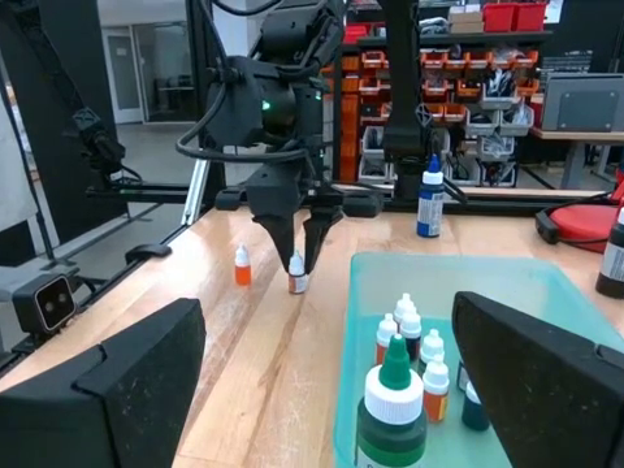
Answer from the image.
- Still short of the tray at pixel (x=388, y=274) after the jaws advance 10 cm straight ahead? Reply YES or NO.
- YES
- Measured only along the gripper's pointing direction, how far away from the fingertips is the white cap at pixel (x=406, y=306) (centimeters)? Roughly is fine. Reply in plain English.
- The forward distance from the fingertips along the tool axis to the white cap at pixel (x=406, y=306) is 22 cm.
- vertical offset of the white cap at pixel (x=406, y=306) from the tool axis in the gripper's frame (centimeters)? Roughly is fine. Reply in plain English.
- The up/down offset of the white cap at pixel (x=406, y=306) from the tool axis, in the gripper frame, is 13 cm down.
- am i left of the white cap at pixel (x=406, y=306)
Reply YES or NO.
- YES
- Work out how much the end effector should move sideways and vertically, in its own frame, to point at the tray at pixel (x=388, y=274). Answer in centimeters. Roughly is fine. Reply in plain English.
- The in-plane displacement from the gripper axis to the tray at pixel (x=388, y=274) amounts to 9 cm right and 12 cm down.
